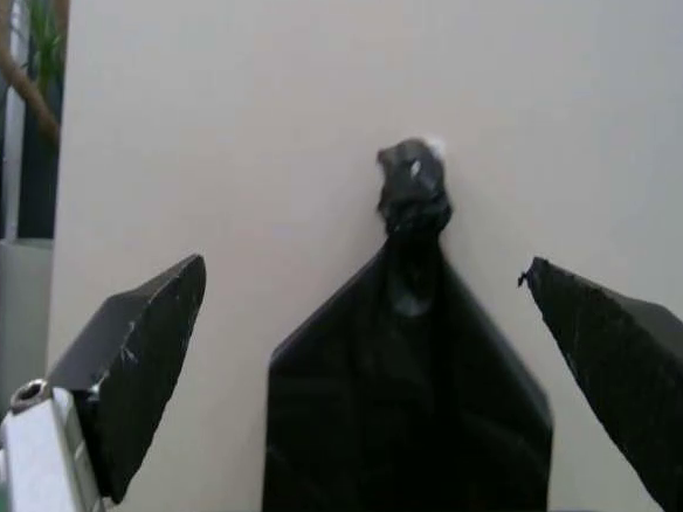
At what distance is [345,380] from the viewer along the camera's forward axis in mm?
426

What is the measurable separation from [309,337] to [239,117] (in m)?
0.251

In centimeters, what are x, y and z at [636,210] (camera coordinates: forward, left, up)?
(36.8, -27.9, 3.2)

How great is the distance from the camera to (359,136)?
458 millimetres

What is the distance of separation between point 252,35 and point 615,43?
41.6 centimetres

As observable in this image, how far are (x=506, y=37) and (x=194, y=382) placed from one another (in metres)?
0.502

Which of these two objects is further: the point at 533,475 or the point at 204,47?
the point at 204,47

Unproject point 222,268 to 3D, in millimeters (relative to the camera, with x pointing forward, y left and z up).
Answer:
(511, 163, -12)

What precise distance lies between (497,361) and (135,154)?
21.31 inches

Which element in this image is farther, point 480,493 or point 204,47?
point 204,47

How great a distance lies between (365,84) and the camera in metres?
0.458

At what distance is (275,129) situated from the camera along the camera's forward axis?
493 millimetres

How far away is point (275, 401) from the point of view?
0.411 meters

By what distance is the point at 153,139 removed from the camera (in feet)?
1.823

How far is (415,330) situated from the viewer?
0.420 m

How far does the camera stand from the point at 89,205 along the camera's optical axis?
23.34 inches

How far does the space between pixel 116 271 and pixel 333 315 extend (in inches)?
14.76

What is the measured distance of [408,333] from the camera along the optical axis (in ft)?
1.383

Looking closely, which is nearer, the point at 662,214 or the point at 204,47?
the point at 662,214

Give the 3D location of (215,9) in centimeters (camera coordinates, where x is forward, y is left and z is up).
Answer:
(52.7, 17.8, 26.1)

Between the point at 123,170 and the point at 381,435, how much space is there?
0.482 metres
